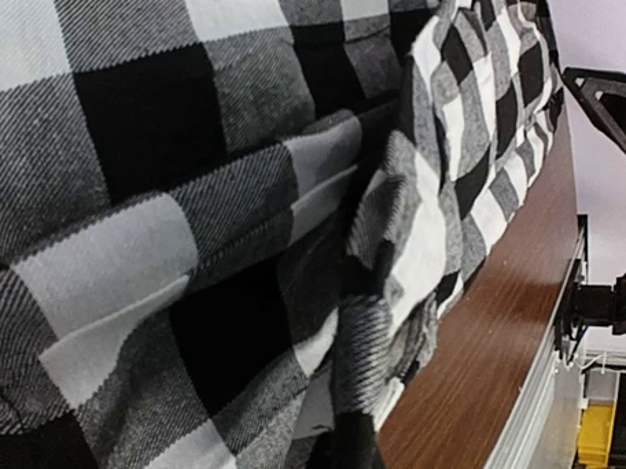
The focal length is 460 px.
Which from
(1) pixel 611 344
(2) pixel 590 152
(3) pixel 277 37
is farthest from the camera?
(1) pixel 611 344

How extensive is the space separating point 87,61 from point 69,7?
0.56 inches

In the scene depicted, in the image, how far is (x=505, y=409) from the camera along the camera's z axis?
37.7 cm

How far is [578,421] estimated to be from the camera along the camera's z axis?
0.830 metres

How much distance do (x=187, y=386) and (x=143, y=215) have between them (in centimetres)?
5.3

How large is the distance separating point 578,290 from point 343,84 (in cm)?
58.3

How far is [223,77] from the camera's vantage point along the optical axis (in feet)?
0.406

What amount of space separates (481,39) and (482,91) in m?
0.029

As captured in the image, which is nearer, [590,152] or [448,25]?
[448,25]

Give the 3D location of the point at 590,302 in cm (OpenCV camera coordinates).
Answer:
(39.5, 10.1, 57.4)

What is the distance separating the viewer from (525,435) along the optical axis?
434 millimetres

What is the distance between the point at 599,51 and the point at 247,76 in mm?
732

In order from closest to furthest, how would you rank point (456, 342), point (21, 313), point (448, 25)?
point (21, 313), point (448, 25), point (456, 342)

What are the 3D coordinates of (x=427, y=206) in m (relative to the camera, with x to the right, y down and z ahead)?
(0.035, -0.008, 0.137)

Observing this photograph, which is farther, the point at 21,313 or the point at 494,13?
the point at 494,13

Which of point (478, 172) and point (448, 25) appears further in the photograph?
point (478, 172)

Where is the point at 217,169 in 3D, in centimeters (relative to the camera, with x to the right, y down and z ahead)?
(-2.3, -1.6, 10.9)

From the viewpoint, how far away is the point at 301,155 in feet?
0.425

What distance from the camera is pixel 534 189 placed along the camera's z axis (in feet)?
1.440

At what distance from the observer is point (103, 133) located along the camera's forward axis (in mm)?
99

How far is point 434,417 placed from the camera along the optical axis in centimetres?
25.7

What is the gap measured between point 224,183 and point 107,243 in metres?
0.034

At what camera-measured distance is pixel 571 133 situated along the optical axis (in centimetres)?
67.9
